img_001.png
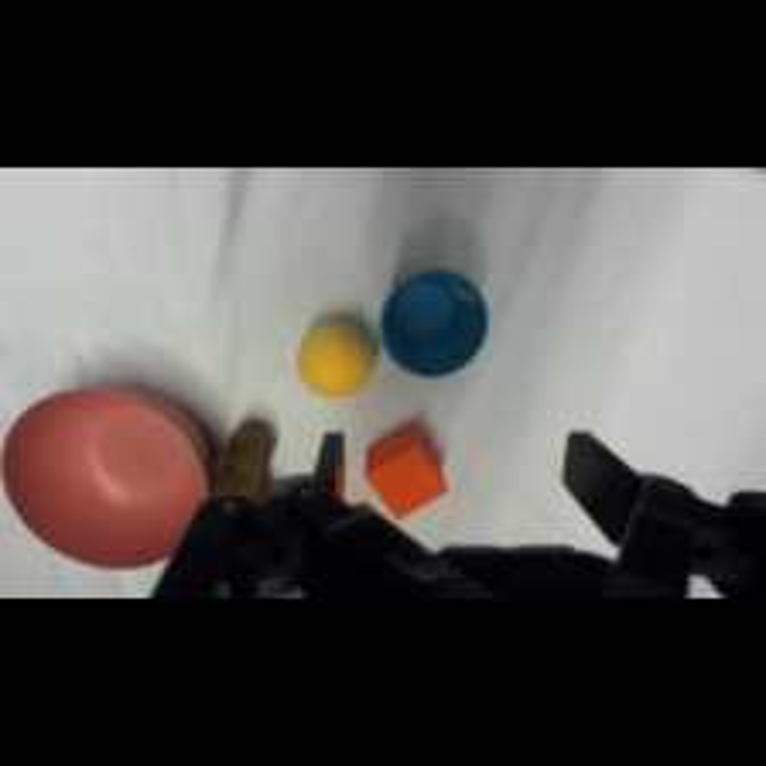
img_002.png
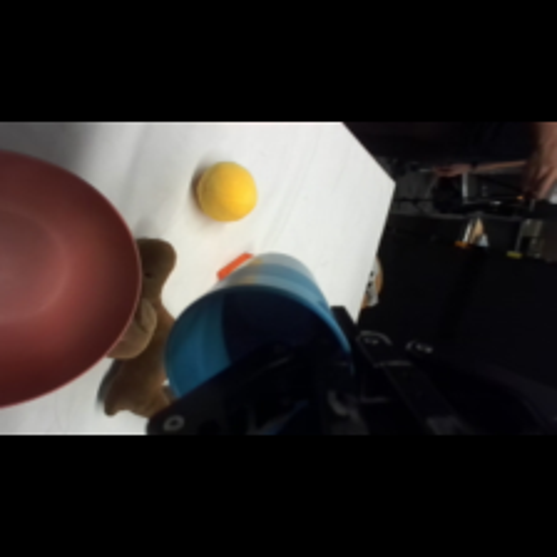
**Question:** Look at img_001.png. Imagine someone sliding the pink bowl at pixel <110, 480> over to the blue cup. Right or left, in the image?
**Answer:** right

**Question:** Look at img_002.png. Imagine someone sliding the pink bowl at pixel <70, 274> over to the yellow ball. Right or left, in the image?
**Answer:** right

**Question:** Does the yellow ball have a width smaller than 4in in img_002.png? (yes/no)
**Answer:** yes

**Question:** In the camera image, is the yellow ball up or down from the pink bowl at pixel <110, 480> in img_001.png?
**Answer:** up

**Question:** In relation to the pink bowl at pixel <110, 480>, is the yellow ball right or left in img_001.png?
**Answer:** right

